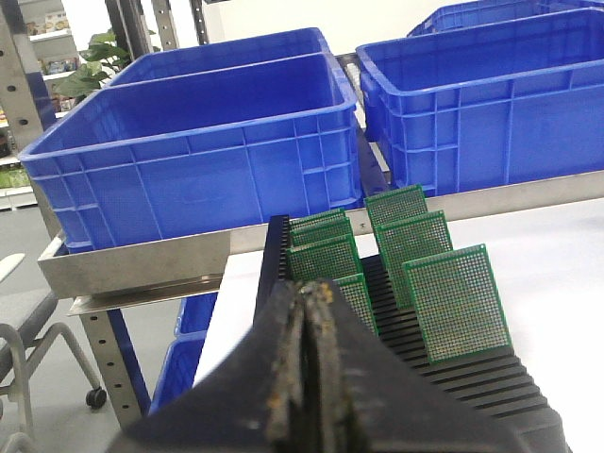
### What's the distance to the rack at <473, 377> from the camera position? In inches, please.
12.4 inches

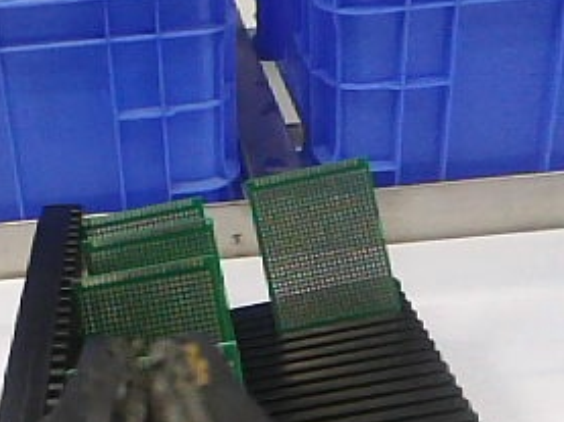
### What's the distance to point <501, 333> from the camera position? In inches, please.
21.2 inches

